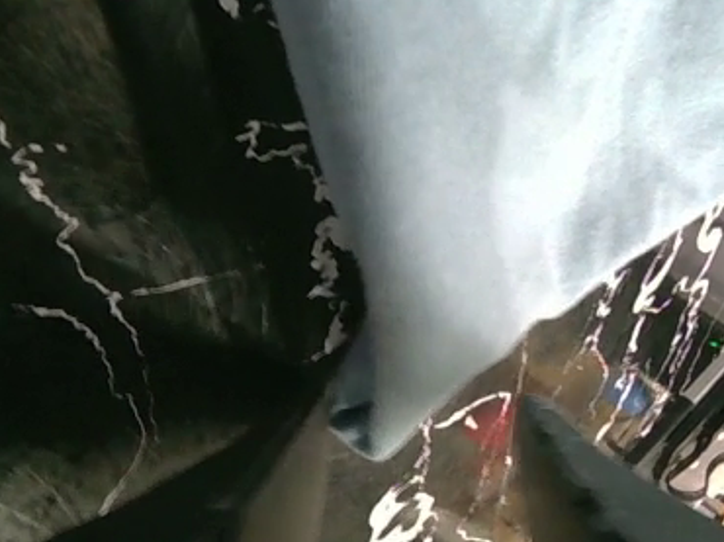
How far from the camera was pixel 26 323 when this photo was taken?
97mm

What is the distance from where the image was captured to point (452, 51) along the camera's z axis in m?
0.108

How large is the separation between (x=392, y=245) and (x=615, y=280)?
143mm

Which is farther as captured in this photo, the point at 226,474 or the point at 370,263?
the point at 370,263

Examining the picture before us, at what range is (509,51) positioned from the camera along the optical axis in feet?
0.385

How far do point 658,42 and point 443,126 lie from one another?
5.9cm

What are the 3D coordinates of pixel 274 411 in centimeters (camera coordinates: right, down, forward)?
(-1.4, 2.3, 12.3)

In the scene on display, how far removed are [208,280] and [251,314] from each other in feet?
0.043

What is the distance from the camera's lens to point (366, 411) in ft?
0.487

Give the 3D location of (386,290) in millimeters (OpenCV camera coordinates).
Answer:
(4, 3, 129)

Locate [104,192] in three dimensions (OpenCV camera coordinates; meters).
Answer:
(-0.031, -0.009, 0.095)

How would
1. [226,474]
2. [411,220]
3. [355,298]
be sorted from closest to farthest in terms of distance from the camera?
[226,474] → [411,220] → [355,298]

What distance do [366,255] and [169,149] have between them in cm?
3.8

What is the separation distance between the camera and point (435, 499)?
0.237m

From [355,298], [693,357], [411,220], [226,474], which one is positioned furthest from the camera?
[693,357]

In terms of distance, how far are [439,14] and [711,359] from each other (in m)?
0.416

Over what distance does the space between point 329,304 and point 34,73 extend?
2.73 inches

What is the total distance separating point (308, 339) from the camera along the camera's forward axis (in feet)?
0.462

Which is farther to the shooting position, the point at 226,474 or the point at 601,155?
the point at 601,155

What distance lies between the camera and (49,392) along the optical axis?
10.6 cm

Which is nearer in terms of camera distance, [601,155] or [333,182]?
[333,182]

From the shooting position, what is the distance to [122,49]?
87 millimetres

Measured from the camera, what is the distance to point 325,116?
10.4cm
